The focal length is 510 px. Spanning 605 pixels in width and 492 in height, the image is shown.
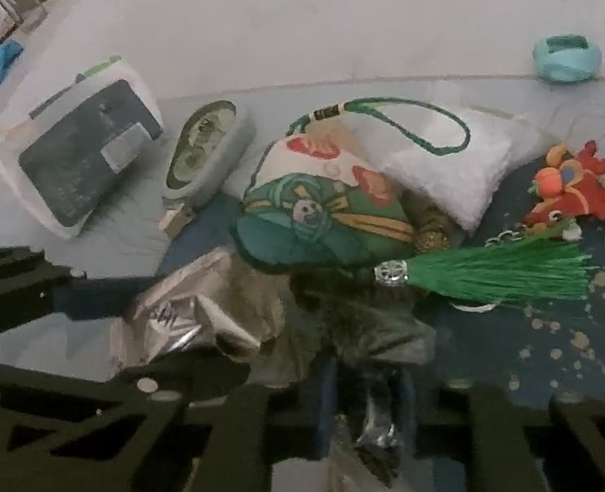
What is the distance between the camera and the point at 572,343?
0.178 meters

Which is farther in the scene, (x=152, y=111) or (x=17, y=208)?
(x=17, y=208)

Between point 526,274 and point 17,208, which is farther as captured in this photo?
point 17,208

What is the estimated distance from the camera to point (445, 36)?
0.300 metres

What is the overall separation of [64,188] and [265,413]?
274mm

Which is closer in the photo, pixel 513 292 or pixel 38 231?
pixel 513 292

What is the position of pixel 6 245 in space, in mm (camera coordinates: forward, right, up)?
(361, -237, 0)

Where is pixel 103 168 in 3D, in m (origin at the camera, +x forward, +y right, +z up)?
(0.312, -0.129, 0.049)

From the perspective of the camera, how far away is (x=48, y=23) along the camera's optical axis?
24.89 inches

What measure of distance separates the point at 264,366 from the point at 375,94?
0.594 ft

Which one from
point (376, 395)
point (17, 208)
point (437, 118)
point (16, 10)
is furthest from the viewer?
point (16, 10)

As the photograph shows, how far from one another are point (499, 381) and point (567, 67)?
169 millimetres

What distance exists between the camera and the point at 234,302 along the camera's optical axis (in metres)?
0.190

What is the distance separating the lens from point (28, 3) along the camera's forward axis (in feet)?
2.201

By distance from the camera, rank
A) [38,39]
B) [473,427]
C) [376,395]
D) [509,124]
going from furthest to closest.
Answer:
[38,39] > [509,124] > [376,395] > [473,427]

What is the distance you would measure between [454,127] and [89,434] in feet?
0.630

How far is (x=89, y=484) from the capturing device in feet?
0.198

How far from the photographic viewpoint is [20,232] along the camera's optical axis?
0.361m

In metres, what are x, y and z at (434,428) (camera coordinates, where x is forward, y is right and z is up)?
(0.089, 0.024, -0.034)

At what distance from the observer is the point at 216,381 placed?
0.179 metres

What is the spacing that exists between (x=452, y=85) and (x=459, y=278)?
0.134 meters

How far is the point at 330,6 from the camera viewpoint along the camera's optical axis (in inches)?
14.43

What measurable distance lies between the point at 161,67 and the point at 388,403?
37.1 cm
